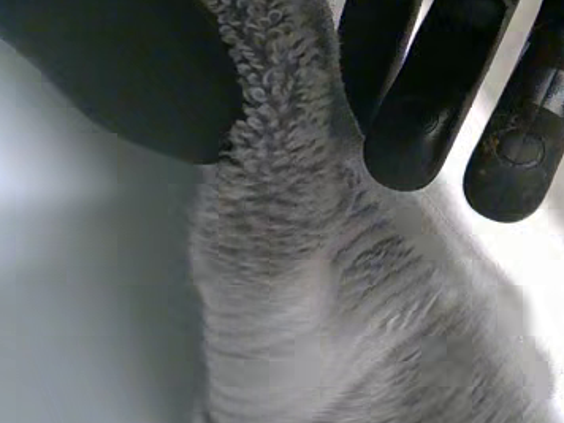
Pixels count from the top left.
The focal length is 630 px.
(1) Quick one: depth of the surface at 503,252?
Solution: 50.2 cm
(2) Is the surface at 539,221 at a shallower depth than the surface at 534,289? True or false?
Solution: false
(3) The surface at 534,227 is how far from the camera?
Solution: 57.5 cm
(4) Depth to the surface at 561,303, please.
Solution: 52.8 cm
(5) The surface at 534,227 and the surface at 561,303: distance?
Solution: 8.0 cm
